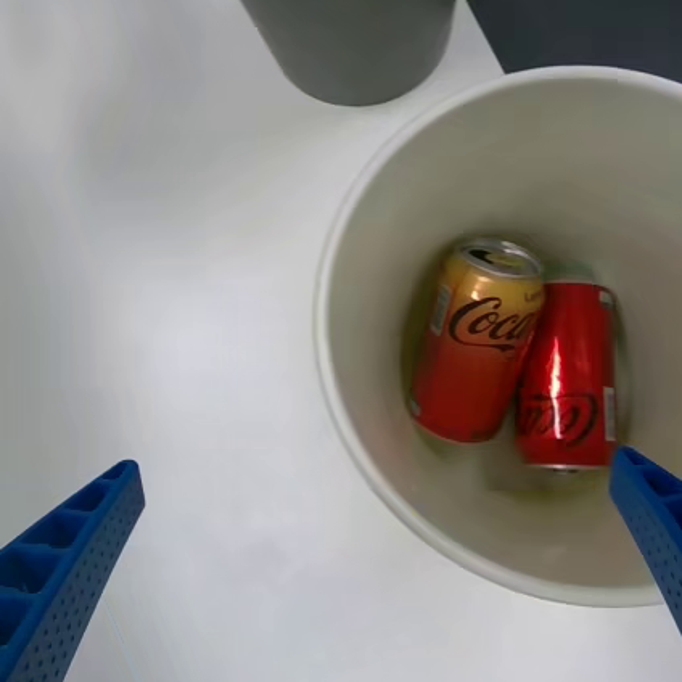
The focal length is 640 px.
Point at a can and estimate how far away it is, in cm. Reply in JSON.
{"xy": [475, 336], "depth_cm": 35.2}
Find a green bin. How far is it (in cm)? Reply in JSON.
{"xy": [369, 301], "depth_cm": 31.1}
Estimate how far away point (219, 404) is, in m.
0.479
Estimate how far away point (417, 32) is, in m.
0.453
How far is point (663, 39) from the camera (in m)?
0.528
